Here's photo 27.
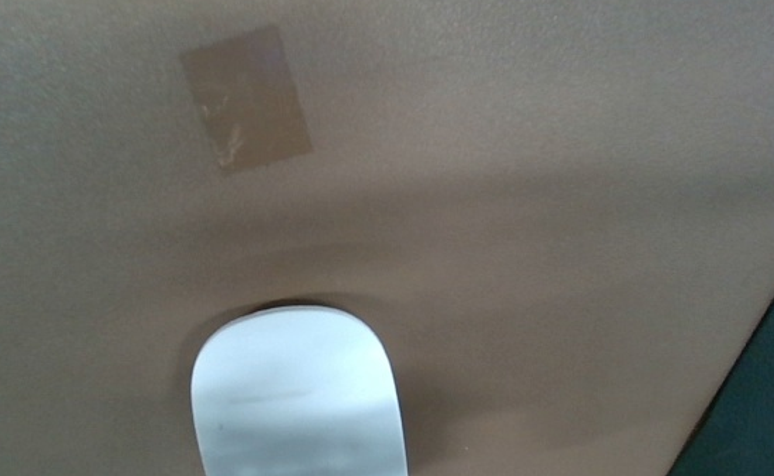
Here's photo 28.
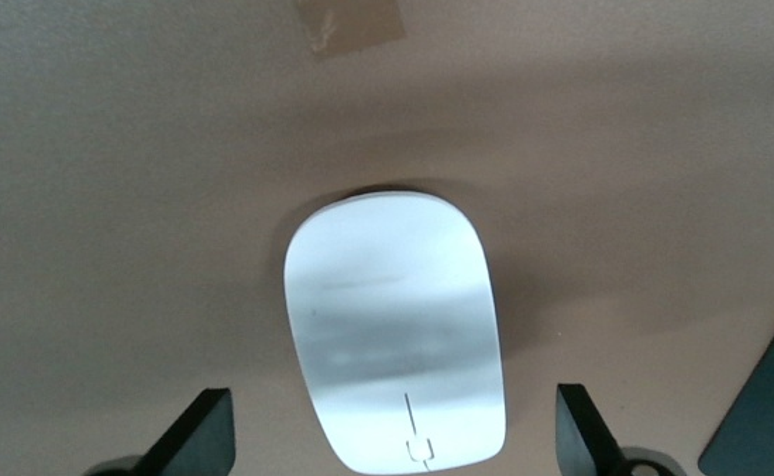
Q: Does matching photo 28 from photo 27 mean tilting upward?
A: no
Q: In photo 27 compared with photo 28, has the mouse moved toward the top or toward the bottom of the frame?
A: toward the bottom
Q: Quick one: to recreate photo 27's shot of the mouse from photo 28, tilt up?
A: yes
